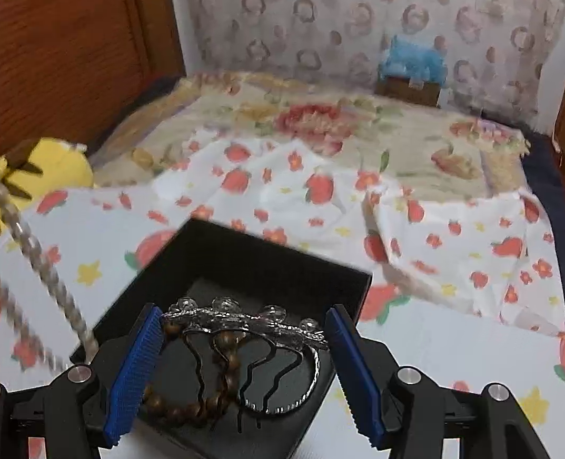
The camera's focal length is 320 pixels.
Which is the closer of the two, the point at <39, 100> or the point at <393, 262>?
Pretty sure it's the point at <393, 262>.

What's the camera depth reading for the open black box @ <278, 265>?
Maybe 201 mm.

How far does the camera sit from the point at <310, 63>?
It's roughly 1791 mm from the lens.

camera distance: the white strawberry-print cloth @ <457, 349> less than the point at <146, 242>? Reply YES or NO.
YES.

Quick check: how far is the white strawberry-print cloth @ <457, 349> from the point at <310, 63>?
Just about 1934 mm.

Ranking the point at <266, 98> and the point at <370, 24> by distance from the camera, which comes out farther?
The point at <370, 24>.

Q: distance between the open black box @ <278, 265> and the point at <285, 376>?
Roughly 70 mm.

